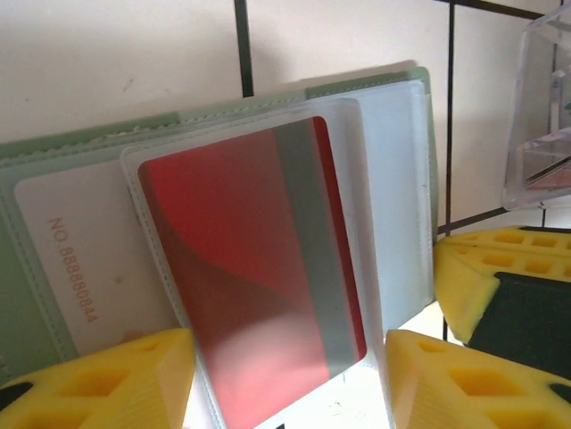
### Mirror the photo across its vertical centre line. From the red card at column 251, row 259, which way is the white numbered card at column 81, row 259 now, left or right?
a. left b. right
b

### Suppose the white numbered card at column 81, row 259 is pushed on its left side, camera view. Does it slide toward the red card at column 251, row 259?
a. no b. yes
b

